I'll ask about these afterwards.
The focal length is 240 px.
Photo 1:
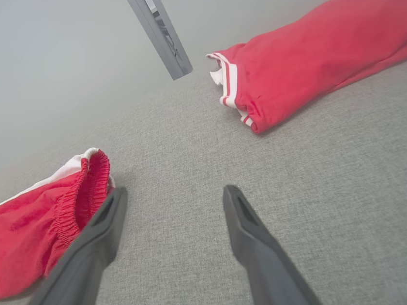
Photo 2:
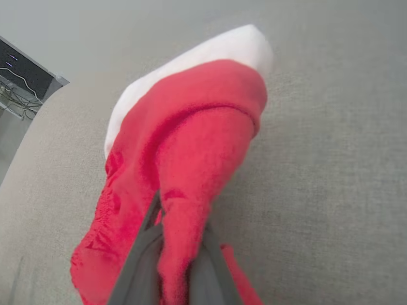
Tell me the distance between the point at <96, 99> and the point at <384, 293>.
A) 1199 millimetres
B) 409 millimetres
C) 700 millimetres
B)
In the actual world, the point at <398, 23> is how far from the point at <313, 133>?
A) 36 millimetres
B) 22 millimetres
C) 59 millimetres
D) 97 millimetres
D)
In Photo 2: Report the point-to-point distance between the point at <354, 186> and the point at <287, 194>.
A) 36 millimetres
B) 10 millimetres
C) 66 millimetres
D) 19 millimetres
A)
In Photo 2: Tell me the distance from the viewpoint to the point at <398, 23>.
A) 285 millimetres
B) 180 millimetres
B)
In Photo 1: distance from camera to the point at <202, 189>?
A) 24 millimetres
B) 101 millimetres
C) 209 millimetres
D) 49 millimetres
C)
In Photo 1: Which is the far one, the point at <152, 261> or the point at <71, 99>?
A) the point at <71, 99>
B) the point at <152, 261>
A)
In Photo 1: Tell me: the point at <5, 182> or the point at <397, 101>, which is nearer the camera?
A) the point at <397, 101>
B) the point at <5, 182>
A)
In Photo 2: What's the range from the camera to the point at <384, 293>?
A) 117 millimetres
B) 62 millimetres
A)
